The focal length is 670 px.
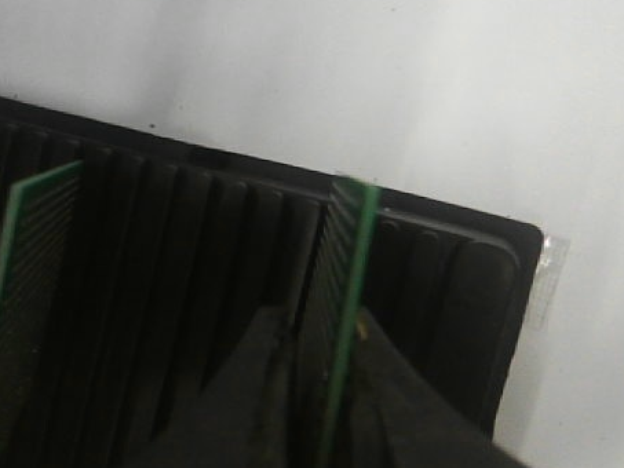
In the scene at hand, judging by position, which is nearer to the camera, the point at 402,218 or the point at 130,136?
the point at 402,218

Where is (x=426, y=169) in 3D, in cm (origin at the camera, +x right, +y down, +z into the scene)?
(3.2, -1.8, 18.8)

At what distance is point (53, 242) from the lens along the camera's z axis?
0.483ft

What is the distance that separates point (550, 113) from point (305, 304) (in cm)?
8.6

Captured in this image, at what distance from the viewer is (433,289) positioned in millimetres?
151

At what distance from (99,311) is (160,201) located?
31mm

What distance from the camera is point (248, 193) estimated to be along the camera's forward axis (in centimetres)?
16.2

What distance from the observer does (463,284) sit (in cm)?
15.0

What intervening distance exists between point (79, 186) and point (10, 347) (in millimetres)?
58

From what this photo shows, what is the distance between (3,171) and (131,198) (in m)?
0.037

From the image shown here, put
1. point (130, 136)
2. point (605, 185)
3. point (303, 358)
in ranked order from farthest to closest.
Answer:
1. point (130, 136)
2. point (605, 185)
3. point (303, 358)

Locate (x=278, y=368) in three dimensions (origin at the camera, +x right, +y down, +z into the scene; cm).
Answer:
(-0.5, 2.1, 10.6)

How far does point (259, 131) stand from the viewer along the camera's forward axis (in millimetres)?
199

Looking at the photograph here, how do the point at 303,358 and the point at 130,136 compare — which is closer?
the point at 303,358

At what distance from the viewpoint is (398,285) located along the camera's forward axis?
0.153m

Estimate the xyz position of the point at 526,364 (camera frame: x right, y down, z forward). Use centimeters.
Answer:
(5.6, 3.4, 18.0)

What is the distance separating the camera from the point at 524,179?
0.183m

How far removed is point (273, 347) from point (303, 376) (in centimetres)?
1.1

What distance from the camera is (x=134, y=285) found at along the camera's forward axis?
167mm

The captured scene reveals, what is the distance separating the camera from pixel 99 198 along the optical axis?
0.169m

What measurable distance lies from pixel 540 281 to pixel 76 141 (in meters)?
0.126

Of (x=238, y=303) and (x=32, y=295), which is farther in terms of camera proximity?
(x=238, y=303)

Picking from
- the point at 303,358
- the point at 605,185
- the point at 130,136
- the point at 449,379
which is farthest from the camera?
the point at 130,136
